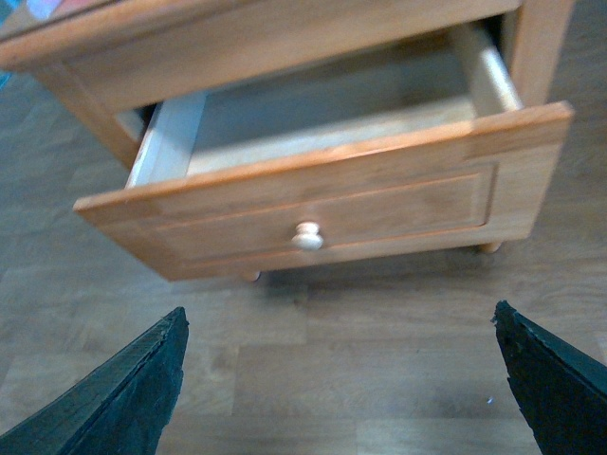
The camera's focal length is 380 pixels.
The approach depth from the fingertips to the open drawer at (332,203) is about 198mm.
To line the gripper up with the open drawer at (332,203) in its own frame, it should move 14mm to the right and 62mm down.
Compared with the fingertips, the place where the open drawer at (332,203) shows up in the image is higher.
